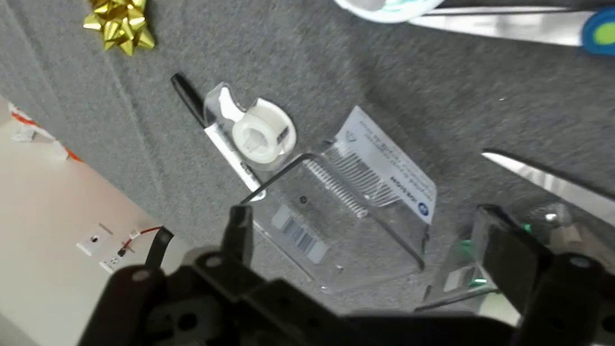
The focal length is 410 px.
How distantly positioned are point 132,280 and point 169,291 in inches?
0.43

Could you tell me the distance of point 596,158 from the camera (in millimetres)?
231

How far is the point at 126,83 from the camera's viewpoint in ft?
1.298

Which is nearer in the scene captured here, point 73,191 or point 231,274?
point 231,274

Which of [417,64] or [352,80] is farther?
[352,80]

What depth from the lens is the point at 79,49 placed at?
39.8 cm

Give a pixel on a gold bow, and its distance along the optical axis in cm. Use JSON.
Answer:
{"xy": [119, 14], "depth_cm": 31.3}

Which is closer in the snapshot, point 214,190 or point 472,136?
point 472,136

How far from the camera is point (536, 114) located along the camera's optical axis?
0.756 feet

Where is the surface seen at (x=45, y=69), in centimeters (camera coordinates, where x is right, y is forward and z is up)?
(-29.4, 45.0, 11.6)

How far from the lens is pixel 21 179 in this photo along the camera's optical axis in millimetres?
1610

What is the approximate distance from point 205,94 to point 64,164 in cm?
168.8

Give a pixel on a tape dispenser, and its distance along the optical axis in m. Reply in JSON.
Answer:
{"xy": [258, 135], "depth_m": 0.334}

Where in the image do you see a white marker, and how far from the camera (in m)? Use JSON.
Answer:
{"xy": [219, 139], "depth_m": 0.374}

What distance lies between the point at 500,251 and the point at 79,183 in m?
1.899

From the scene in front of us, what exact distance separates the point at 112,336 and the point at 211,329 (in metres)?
0.033

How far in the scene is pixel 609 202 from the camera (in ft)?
0.780

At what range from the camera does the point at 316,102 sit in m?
0.299

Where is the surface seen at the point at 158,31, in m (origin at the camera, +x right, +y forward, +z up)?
(-0.121, 0.330, 0.115)

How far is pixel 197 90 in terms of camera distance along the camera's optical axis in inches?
13.88
